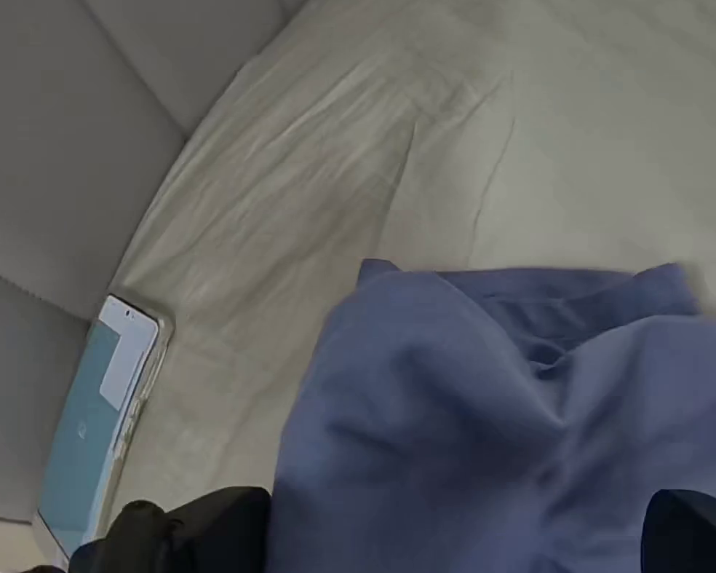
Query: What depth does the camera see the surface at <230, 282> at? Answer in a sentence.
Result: It's 231 millimeters away.
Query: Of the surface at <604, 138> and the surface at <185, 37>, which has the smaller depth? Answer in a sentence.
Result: Pretty sure it's the surface at <604, 138>.
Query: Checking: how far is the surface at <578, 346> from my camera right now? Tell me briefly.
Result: Roughly 146 millimeters from the viewpoint.
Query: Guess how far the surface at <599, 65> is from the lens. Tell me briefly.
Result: 204 millimeters or so.
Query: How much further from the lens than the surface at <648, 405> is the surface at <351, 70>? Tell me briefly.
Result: By about 154 millimeters.
